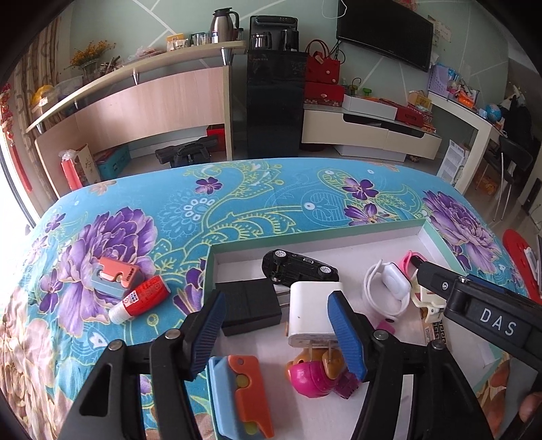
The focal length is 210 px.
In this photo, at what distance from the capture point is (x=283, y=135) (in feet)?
3.781

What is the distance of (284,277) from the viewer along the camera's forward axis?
0.653 ft

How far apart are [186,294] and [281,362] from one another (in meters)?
0.115

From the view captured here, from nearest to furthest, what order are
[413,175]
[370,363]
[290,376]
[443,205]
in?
[370,363], [290,376], [443,205], [413,175]

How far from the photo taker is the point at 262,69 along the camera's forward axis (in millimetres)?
829

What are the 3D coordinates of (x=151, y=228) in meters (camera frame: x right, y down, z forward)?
(-0.170, -0.015, 0.251)

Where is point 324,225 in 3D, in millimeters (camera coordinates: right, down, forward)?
(65, -17, 267)

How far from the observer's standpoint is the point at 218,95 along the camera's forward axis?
1040 millimetres

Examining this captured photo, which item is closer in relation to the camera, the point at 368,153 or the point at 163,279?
the point at 163,279

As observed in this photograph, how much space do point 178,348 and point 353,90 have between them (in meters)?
1.796

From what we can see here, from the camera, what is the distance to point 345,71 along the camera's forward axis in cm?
112.8

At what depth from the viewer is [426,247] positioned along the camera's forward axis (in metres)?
0.245

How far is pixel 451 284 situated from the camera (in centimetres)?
10.1

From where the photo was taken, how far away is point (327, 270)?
0.181 metres

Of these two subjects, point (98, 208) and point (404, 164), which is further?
point (404, 164)

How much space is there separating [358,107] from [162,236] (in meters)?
1.427

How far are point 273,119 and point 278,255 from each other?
1.133 meters
